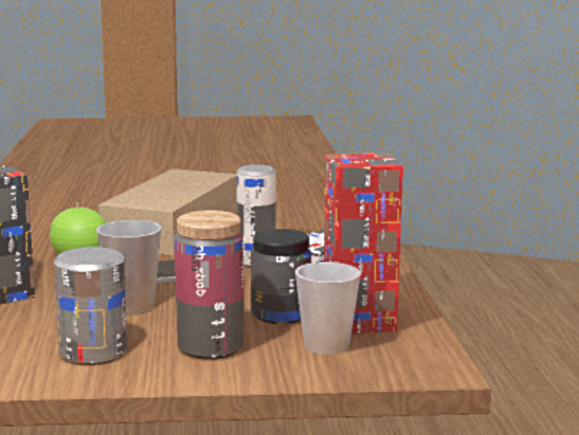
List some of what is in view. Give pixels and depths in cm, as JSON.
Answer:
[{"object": "cup", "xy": [327, 306], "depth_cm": 108.6}, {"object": "can", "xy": [91, 306], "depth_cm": 105.2}, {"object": "jar", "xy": [209, 284], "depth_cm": 106.3}]

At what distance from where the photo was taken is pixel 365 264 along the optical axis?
3.765 feet

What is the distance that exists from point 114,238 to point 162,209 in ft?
0.859

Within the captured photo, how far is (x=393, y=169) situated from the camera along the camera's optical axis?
3.685 ft

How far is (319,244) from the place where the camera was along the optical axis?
140.7cm

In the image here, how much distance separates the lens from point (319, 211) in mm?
1692

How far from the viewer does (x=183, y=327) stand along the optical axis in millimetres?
1087

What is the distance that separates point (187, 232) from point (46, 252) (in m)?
0.467

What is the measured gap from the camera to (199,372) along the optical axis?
41.67 inches

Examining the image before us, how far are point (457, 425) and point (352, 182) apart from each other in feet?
5.631

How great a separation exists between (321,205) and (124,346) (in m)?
0.696

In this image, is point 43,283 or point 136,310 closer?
point 136,310

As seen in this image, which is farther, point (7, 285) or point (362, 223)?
point (7, 285)

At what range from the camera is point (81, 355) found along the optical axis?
1065 millimetres

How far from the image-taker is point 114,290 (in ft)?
3.484

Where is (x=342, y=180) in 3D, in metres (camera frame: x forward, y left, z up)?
(1.119, -0.057, 0.040)

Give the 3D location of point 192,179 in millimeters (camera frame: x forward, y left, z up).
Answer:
(1621, 154, 61)

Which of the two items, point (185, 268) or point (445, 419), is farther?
point (445, 419)
